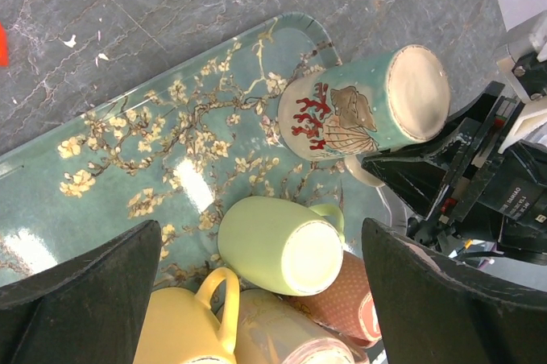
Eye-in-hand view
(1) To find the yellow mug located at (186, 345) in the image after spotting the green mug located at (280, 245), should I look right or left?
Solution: left
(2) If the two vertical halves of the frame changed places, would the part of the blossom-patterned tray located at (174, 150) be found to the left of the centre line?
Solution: no
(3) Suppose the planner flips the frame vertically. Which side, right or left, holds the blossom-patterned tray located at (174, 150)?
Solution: left
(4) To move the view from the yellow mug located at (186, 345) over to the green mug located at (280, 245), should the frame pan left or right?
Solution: right
